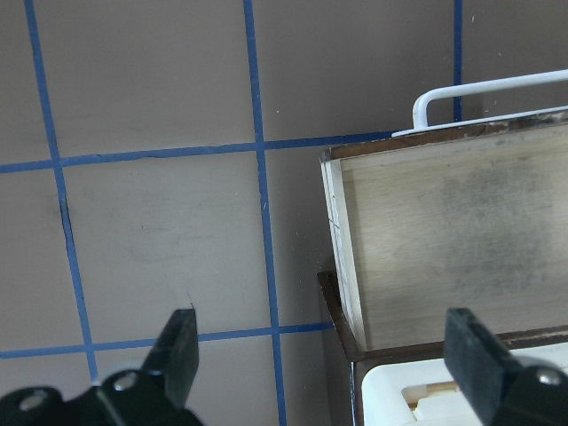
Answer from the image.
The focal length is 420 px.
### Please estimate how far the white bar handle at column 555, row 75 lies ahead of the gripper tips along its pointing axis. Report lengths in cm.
The forward distance from the fingertips along the gripper's pointing direction to the white bar handle at column 555, row 75 is 22 cm.

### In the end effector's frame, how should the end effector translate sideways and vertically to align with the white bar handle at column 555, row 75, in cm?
Aligning the claw with the white bar handle at column 555, row 75 in the gripper's frame takes 21 cm to the right and 11 cm up.

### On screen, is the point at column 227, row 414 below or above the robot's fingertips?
The point at column 227, row 414 appears below the robot's fingertips in the picture.

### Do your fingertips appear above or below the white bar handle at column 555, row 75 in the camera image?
In the camera image, the fingertips are below the white bar handle at column 555, row 75.

